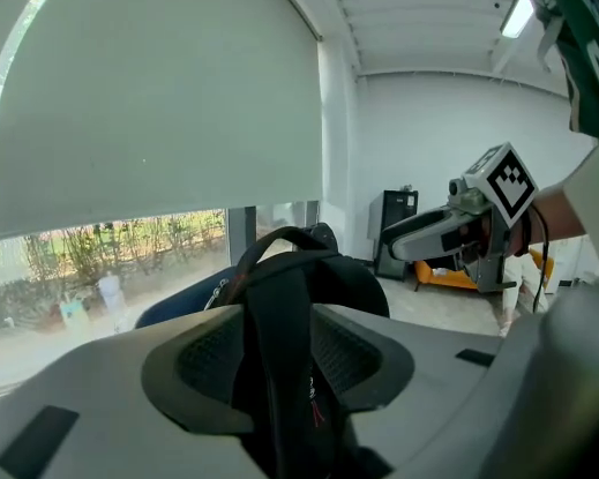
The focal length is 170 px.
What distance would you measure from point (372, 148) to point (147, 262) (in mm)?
2900

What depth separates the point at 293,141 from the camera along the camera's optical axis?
40.66 inches

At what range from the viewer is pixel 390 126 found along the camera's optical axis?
217.3cm

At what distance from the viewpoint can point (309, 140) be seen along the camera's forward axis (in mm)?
1263

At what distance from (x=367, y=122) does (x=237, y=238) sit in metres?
2.658

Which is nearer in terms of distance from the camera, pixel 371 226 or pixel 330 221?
pixel 330 221

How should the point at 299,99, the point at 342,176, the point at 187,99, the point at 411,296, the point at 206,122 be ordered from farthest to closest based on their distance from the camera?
the point at 411,296
the point at 342,176
the point at 299,99
the point at 206,122
the point at 187,99

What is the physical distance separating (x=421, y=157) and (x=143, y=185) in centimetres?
301.1

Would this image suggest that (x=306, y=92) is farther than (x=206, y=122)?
Yes

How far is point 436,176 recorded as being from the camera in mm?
2099

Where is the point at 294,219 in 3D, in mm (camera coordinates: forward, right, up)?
(1844, -47, 209)

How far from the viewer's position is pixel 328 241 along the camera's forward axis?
1.528 metres

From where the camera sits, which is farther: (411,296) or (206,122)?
(411,296)

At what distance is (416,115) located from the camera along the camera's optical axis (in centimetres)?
198.6

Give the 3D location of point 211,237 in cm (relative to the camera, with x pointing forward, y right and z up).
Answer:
(84.6, -45.9, 0.5)

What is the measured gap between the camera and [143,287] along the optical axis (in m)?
0.556

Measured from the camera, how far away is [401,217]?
2078mm

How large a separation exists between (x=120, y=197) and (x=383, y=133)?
2.993 metres

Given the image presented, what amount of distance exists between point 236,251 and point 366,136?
2.575 m

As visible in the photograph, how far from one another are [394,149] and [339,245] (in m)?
1.760

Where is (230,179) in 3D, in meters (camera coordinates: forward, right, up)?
(0.622, -0.270, 0.235)

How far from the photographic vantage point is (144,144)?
317mm

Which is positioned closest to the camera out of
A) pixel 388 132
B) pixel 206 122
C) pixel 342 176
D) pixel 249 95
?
pixel 206 122
